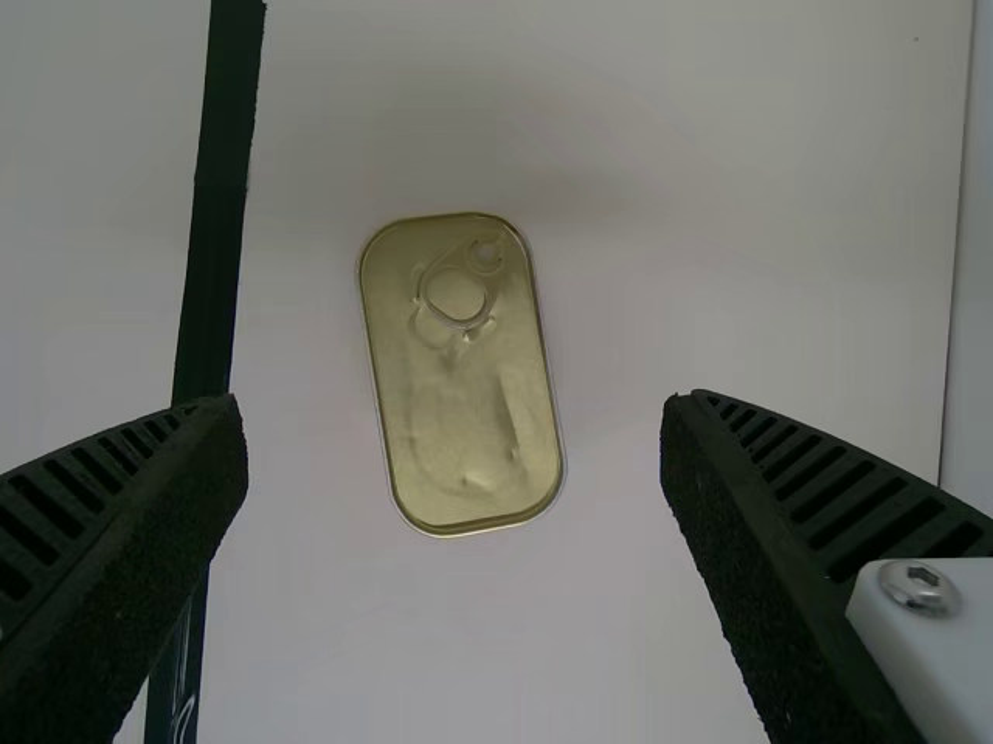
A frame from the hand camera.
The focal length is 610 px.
From where this photo was taken, how far away is the gold tin? A rough figure will do. Tell me briefly.
About 0.19 m from the camera.

For a two-finger grasp, how wide is the gold tin? A rough figure will do. Answer in a sentence.
I'd estimate 0.05 m.

The gold tin — how long is it? A rough figure will do. Tell me briefly.
Probably 0.10 m.

